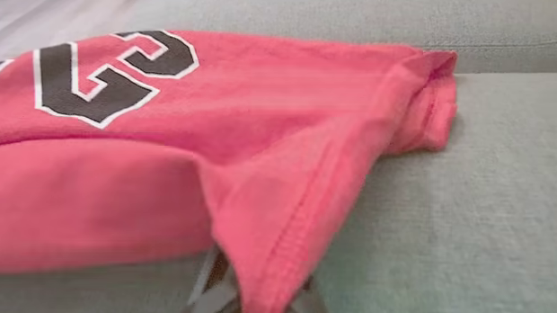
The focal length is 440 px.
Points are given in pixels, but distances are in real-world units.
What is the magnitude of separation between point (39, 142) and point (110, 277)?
0.190 feet

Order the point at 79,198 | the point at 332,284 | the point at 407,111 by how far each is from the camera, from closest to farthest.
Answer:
the point at 79,198 → the point at 332,284 → the point at 407,111

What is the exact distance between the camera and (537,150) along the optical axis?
0.23 metres

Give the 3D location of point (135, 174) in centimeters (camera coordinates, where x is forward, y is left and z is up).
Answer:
(14.3, 4.7, -0.6)

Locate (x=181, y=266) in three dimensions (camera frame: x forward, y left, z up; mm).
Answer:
(171, 39, -44)

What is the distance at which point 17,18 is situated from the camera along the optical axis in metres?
1.79

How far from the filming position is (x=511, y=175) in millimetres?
210

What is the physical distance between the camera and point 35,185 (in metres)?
0.14

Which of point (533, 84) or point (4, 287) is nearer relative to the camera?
point (4, 287)

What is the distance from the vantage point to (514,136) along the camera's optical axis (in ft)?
0.79

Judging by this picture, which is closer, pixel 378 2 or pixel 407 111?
pixel 407 111

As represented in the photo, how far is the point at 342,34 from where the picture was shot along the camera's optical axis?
1.556ft

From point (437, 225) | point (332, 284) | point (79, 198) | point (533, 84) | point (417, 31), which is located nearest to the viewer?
point (79, 198)

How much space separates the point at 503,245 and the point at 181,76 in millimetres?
157

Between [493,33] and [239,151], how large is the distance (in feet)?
1.25

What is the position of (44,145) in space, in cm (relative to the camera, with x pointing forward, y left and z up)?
(15.1, 8.2, 0.4)

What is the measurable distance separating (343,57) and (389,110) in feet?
0.22

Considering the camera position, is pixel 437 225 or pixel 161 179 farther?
pixel 437 225

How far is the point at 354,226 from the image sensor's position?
184 mm

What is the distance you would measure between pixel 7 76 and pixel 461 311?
19.6 cm

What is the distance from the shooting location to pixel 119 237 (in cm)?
14.2

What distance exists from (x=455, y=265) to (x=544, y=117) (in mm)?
137

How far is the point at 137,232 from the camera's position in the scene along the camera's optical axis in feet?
0.47
